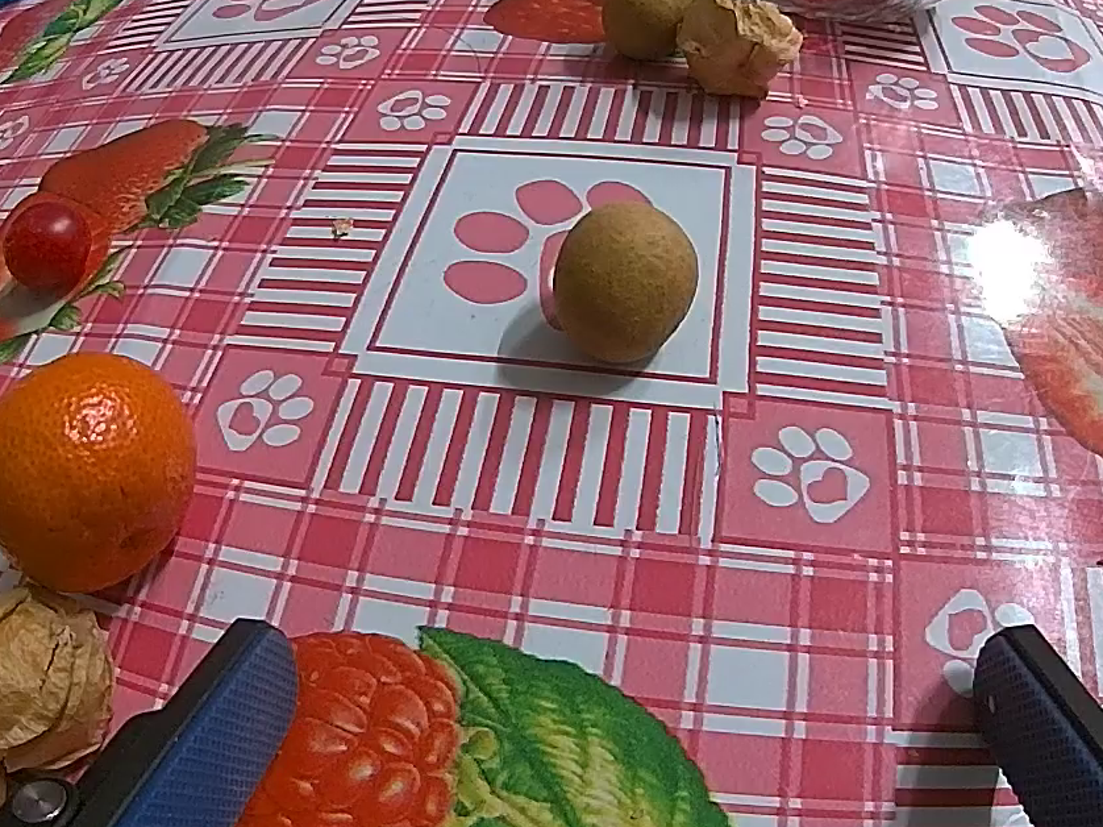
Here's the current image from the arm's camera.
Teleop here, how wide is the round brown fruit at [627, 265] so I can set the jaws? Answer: Around 26 millimetres
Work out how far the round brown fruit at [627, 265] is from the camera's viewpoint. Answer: Around 131 millimetres
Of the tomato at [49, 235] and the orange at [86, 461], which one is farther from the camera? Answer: The tomato
